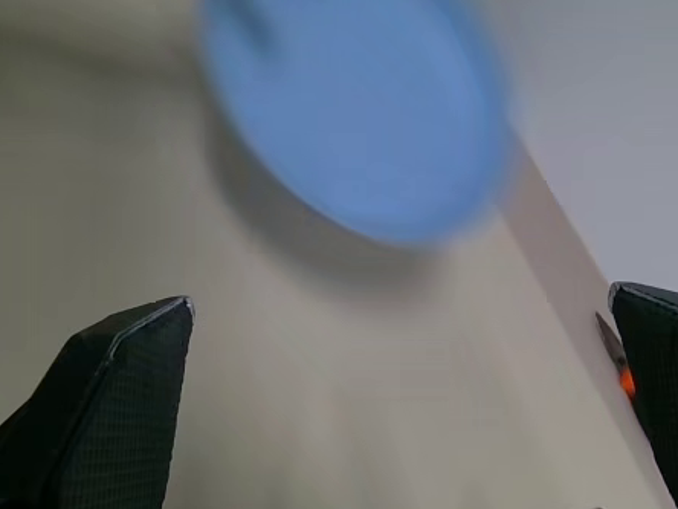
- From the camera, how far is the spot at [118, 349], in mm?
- about 72 mm
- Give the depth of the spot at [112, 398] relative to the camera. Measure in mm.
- about 69 mm
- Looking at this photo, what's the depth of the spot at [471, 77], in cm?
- about 37.4 cm
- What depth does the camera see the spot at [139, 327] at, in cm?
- about 8.0 cm
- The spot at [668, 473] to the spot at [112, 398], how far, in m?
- about 0.076 m
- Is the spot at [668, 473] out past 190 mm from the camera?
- no
